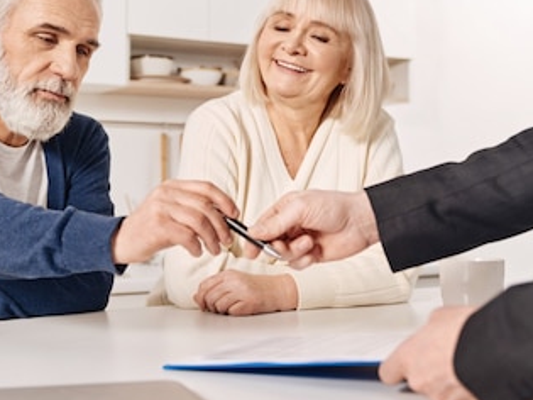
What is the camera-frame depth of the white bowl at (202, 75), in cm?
344.7
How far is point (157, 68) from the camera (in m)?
3.324
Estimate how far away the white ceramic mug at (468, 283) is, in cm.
138.5
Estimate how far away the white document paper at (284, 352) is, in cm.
89.0
